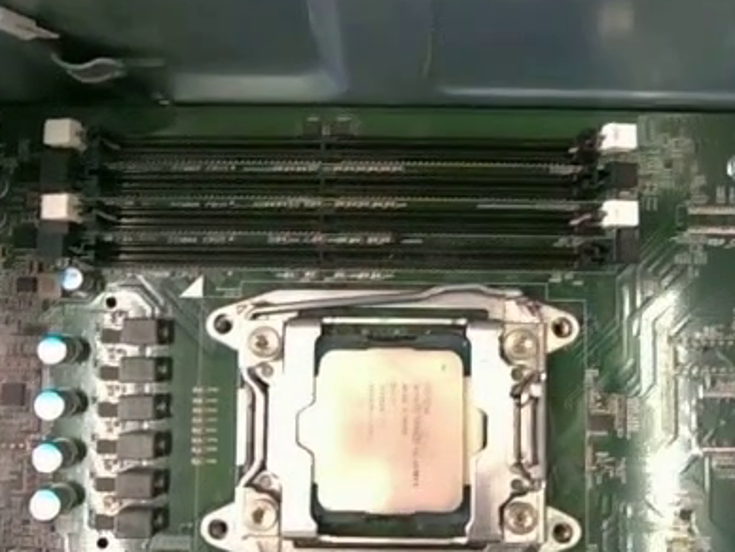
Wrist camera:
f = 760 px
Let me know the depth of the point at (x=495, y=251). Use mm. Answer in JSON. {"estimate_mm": 208}
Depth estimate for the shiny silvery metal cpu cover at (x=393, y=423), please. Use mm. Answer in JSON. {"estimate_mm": 198}
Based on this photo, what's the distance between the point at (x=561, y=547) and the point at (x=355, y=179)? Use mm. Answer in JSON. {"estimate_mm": 116}
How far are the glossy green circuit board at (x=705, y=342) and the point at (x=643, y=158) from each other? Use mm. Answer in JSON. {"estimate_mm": 55}
